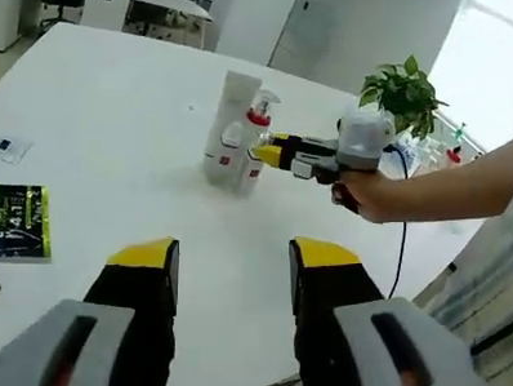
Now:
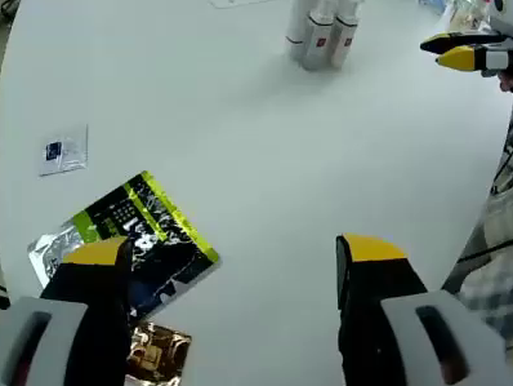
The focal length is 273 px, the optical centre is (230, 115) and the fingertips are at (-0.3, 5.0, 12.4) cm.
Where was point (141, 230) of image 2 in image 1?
[19, 215]
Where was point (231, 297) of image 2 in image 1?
[42, 284]
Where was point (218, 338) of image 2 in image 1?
[16, 302]
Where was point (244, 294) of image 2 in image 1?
[51, 289]
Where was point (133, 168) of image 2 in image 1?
[40, 181]
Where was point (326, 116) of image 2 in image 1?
[198, 221]
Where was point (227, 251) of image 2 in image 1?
[60, 259]
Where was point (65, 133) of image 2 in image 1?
[16, 139]
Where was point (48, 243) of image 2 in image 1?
out of view
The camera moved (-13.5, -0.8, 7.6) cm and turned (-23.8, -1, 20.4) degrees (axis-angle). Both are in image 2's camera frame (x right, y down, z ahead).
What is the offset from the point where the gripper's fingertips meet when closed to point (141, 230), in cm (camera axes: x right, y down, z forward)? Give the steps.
Same point in image 1: (19, 215)
Lens distortion: too large to triangulate
Depth ~ 22.0 cm
Right of the camera ~ -7.9 cm
Down from the camera ~ 10.3 cm
From the fingertips = (right, down, depth) - fingertips = (-7.9, 10.3, 22.0) - (-0.3, 5.0, 12.4) = (-7.6, 5.3, 9.6) cm
Is that point where the fingertips would close? no
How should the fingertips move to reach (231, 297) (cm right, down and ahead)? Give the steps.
Same point in image 1: (42, 284)
Lens distortion: too large to triangulate
Depth ~ 18.8 cm
Right of the camera ~ 0.1 cm
Down from the camera ~ 15.0 cm
From the fingertips = (right, down, depth) - fingertips = (0.1, 15.0, 18.8) - (-0.3, 5.0, 12.4) = (0.4, 10.0, 6.4) cm
Is that point where the fingertips would close? no
